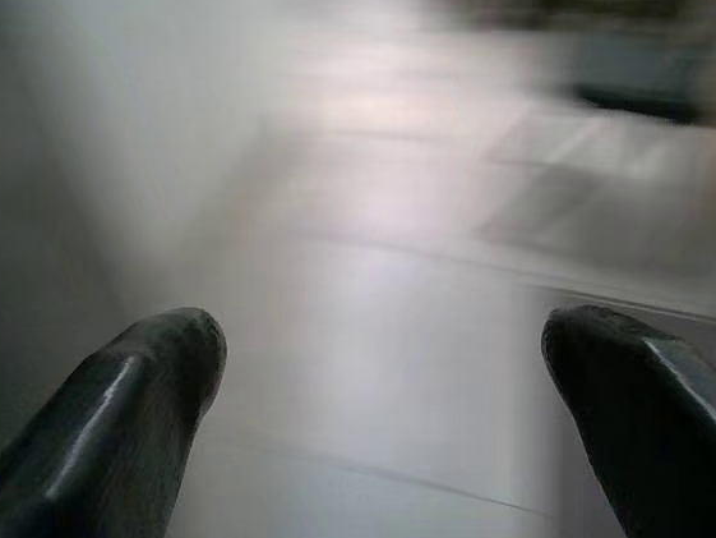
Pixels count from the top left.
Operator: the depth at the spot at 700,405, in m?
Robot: around 0.063 meters
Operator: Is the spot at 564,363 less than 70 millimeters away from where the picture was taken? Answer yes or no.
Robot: no
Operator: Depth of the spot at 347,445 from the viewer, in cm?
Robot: around 86.6 centimeters
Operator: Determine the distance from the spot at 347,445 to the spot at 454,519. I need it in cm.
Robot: around 20.9 centimeters
